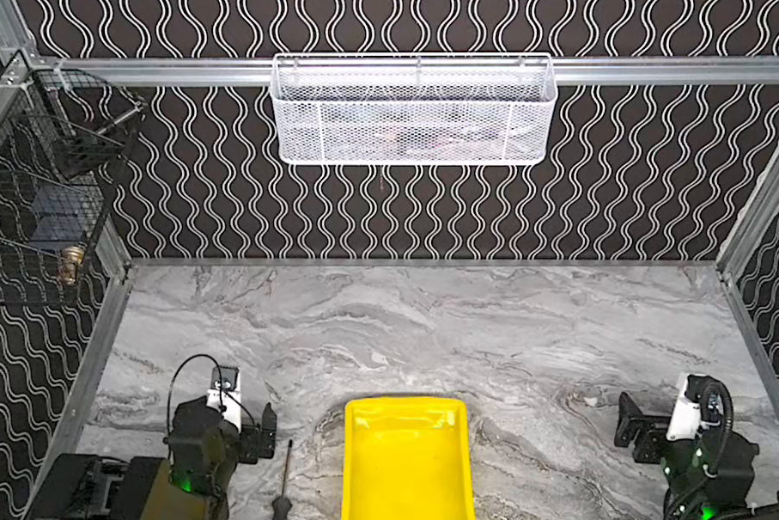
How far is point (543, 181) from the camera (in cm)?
114.2
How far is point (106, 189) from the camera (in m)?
1.130
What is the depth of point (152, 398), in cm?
104.3
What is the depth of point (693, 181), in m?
1.128
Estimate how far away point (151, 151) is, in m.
1.085
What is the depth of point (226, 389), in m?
0.831
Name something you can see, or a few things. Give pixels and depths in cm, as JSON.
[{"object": "yellow plastic bin", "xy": [410, 494], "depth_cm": 92.7}, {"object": "white wire mesh basket", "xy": [417, 114], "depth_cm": 62.0}, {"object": "black wire mesh basket", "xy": [34, 206], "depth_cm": 92.5}, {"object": "aluminium back crossbar", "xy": [46, 73], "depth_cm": 93.0}]
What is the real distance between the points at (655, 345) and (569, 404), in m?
0.208
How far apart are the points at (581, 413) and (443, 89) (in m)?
0.608
